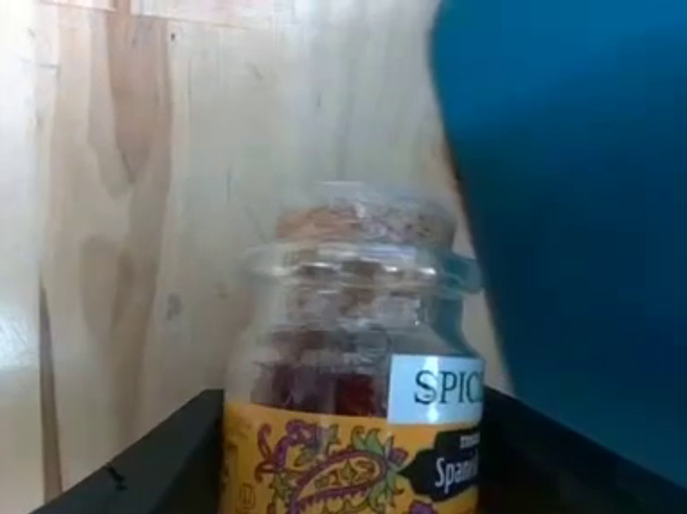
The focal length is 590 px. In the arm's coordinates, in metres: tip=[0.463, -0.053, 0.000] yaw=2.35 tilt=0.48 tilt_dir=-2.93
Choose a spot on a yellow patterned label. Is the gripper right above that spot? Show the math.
Yellow patterned label: at (342, 484)
Where the gripper would land: (356, 419)
Gap right in the image ≈ -0.013 m
Gap up in the image ≈ -0.004 m
Image right, in the arm's axes = (cos(yaw), sin(yaw)) = (cos(2.35), sin(2.35)) = (-0.703, 0.711)
Image up, in the arm's axes = (-sin(yaw), cos(yaw)) = (-0.711, -0.703)
Move = gap right × image right + gap up × image up = -0.013 × (-0.703, 0.711) + (-0.004) × (-0.711, -0.703) = (0.012, -0.006) m
Target = tip + move = (0.463, -0.053) + (0.012, -0.006) = (0.475, -0.059) m
Length of the move = √(0.012² + (-0.006)²) = 0.013 m
Lined up (within 0.02 m)? 0.013 < 0.02, so yes
